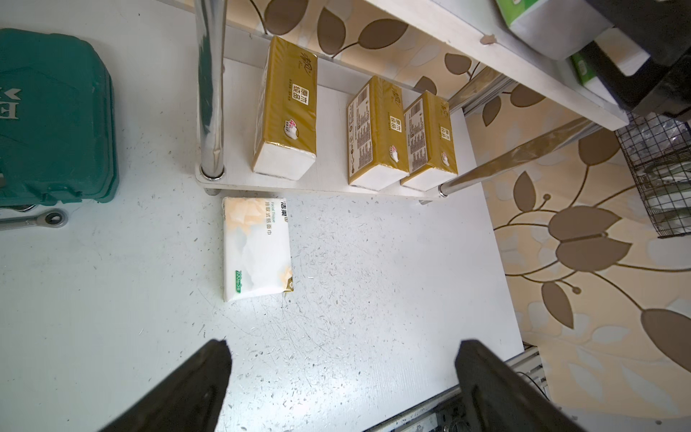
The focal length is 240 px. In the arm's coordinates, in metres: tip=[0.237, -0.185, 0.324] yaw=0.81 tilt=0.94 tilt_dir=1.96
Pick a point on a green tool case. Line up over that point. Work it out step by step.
Green tool case: pixel (58, 161)
Where the gripper would land: (238, 322)
Offset right in the image ≈ -0.210 m
Offset up in the image ≈ 0.156 m
Image right, in the arm's axes = (cos(yaw), sin(yaw)) = (cos(0.81), sin(0.81)) = (0.689, 0.724)
Image up, in the arm's axes = (-sin(yaw), cos(yaw)) = (-0.724, 0.689)
Move = offset right × image right + offset up × image up = -0.210 × (0.689, 0.724) + 0.156 × (-0.724, 0.689) = (-0.258, -0.045) m
Target = tip + move = (0.237, -0.185) + (-0.258, -0.045) = (-0.021, -0.230) m
Length of the move = √((-0.258)² + (-0.045)²) = 0.262 m
Lined up before moving (within 0.02 m)? 0.262 ≥ 0.02, so no
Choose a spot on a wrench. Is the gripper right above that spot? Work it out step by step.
Wrench: pixel (58, 218)
Where the gripper would land: (238, 322)
Offset right in the image ≈ -0.217 m
Offset up in the image ≈ 0.111 m
Image right, in the arm's axes = (cos(yaw), sin(yaw)) = (cos(0.81), sin(0.81)) = (0.689, 0.724)
Image up, in the arm's axes = (-sin(yaw), cos(yaw)) = (-0.724, 0.689)
Move = offset right × image right + offset up × image up = -0.217 × (0.689, 0.724) + 0.111 × (-0.724, 0.689) = (-0.230, -0.081) m
Target = tip + move = (0.237, -0.185) + (-0.230, -0.081) = (0.007, -0.266) m
Length of the move = √((-0.230)² + (-0.081)²) = 0.244 m
Lined up (within 0.02 m)? 0.244 ≥ 0.02, so no
